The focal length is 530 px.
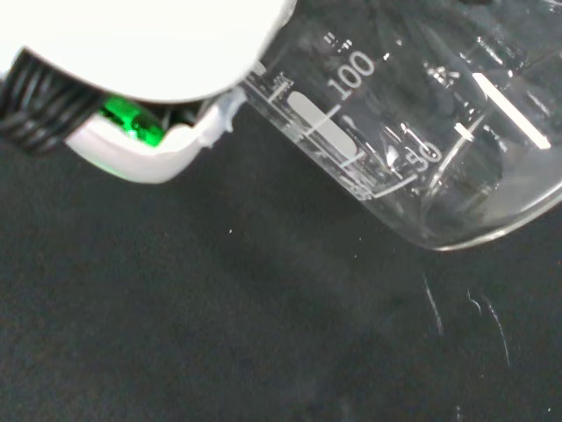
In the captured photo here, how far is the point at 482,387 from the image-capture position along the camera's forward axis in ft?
0.83

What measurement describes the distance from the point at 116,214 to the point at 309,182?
0.273ft

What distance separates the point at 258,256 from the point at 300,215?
0.085 feet

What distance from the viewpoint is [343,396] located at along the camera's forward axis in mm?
237

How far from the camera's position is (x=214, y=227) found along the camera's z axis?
228 millimetres

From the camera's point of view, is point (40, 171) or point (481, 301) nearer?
point (40, 171)

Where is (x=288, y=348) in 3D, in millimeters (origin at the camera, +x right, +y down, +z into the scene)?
(2, 59, 233)

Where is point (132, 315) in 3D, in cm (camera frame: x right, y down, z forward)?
(-6.1, 4.2, 21.9)

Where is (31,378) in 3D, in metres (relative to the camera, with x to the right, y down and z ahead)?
(-0.097, 0.064, 0.209)

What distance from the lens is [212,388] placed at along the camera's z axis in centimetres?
22.5

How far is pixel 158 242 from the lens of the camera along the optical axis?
222 millimetres

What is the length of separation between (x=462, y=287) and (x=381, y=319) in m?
0.04

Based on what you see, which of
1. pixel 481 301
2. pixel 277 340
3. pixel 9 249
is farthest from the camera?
pixel 481 301

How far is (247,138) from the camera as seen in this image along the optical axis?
0.763 feet

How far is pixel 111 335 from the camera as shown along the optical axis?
0.711ft

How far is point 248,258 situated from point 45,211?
8.3 centimetres

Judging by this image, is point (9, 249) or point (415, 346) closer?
point (9, 249)

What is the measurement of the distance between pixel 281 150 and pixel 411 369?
4.54 inches

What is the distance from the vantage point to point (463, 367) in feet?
0.82

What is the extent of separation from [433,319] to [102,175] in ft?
0.52

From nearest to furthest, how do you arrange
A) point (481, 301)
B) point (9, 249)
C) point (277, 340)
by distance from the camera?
point (9, 249), point (277, 340), point (481, 301)

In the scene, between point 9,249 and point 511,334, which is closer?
point 9,249

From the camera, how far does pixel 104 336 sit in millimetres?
216
